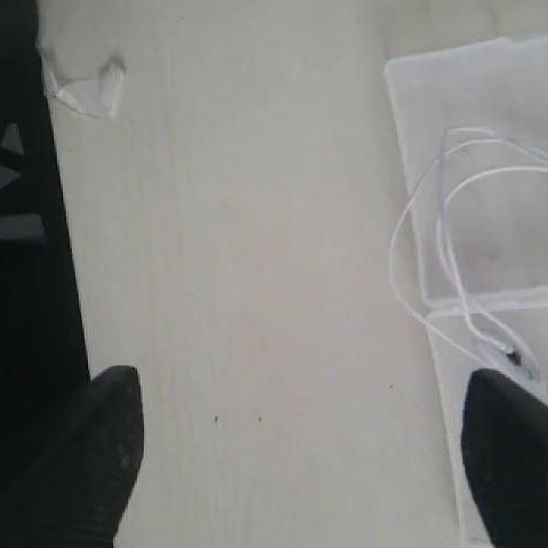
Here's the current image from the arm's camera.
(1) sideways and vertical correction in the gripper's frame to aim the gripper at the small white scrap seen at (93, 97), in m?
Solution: left by 0.092, then up by 0.048
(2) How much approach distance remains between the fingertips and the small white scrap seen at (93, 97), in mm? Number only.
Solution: 164
